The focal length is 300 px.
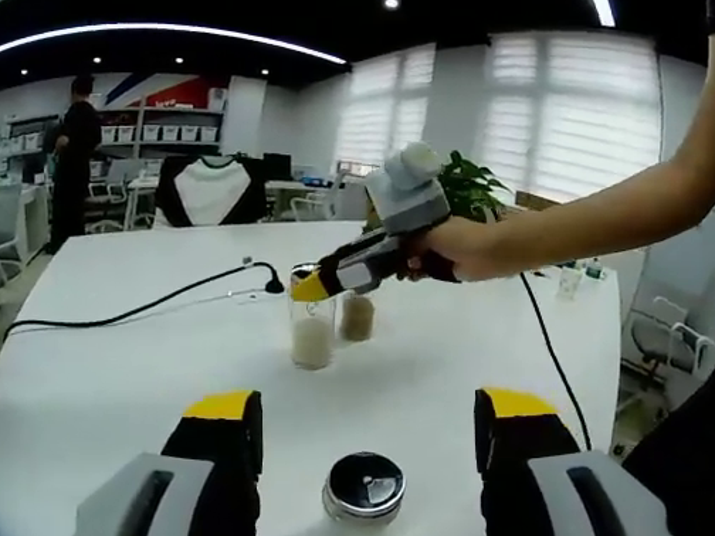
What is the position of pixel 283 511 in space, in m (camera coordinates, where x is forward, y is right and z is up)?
(0.170, -0.061, -0.190)

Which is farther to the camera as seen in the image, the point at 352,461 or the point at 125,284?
the point at 125,284

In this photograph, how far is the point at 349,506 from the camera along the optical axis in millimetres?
116

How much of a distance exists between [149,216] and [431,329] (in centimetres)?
438.2

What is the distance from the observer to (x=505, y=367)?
39.8 cm

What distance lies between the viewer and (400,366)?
1.271 ft

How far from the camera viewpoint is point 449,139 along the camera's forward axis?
2.775 m

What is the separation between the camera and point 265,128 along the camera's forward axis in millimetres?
4857

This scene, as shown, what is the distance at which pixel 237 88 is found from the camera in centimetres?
426.9

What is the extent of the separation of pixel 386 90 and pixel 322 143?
5.009 feet

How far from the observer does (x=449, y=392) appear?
34.2cm

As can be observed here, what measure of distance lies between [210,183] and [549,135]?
2498mm

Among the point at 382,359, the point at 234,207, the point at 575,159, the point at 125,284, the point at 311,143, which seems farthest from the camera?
the point at 311,143

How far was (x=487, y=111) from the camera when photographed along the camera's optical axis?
2365 millimetres

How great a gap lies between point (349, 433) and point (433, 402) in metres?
0.113

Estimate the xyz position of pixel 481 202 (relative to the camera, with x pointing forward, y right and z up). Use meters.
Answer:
(0.917, 0.413, 0.220)

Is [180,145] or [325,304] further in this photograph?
[180,145]
